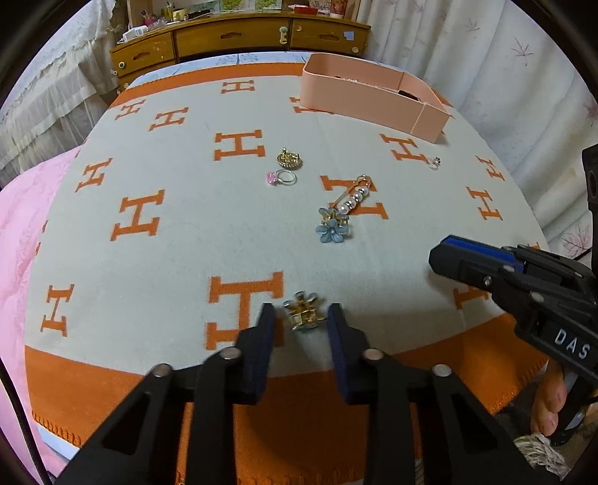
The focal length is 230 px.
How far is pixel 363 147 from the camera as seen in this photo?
0.20 metres

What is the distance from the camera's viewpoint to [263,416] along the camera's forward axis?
0.10 m

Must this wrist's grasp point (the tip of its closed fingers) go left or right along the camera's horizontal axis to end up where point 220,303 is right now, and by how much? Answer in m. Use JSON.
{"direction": "left", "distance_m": 0.045}

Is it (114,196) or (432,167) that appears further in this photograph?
(432,167)

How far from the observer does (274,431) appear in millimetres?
99

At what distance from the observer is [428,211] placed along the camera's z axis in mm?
176

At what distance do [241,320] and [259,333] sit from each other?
36mm

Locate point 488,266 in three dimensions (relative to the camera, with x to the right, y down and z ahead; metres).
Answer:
(0.095, 0.007, 0.086)

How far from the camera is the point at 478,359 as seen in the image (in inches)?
4.79

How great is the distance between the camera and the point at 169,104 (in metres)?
0.23

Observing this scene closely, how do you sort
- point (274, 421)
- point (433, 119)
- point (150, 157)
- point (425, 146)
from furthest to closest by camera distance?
point (425, 146) > point (433, 119) > point (150, 157) > point (274, 421)

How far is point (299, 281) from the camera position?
5.47 inches

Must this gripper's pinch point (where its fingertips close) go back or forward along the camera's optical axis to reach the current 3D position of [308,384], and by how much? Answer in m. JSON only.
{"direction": "back", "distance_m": 0.018}

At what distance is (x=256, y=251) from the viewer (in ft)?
0.48

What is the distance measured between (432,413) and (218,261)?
137 millimetres

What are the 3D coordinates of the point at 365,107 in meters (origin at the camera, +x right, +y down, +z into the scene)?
(0.076, -0.165, 0.213)

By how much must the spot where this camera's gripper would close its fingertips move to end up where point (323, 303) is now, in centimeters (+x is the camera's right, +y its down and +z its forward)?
(1.5, -0.5, 0.4)

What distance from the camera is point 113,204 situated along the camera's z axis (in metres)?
0.15

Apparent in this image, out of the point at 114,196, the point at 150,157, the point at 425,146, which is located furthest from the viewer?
the point at 425,146

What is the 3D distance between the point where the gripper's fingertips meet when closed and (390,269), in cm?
6.9

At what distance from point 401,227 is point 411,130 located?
154mm

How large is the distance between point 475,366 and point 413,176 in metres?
0.18

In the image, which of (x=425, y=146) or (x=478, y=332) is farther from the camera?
(x=425, y=146)

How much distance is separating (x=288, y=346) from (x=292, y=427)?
49mm

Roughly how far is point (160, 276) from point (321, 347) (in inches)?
4.36

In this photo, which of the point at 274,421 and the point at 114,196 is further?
the point at 114,196

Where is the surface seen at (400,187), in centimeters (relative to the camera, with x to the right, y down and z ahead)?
(9.1, -5.9, 18.4)
